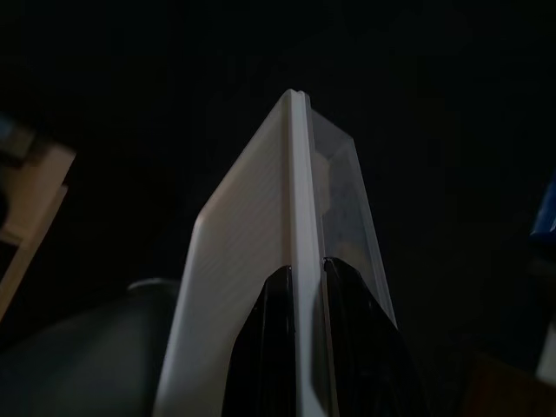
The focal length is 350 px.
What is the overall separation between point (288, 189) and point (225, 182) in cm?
11.8

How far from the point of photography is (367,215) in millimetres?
213

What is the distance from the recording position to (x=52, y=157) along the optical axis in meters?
0.634

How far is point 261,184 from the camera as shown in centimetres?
20.6

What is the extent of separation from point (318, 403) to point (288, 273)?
1.46 inches

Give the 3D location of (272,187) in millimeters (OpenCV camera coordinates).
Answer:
(-2, -9, 186)

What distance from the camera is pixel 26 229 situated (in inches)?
24.49

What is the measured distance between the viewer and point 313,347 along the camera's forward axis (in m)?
0.090

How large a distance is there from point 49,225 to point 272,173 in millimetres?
590

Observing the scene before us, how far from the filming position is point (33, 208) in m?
0.626

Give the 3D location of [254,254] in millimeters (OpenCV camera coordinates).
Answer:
(-12, 25, 178)

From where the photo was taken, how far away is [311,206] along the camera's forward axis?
5.37 inches

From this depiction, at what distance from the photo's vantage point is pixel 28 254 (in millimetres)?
617

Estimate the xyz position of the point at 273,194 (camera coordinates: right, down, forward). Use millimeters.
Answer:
(-2, -5, 181)

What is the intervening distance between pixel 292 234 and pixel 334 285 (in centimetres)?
3.4

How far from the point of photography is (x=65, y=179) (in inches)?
24.80
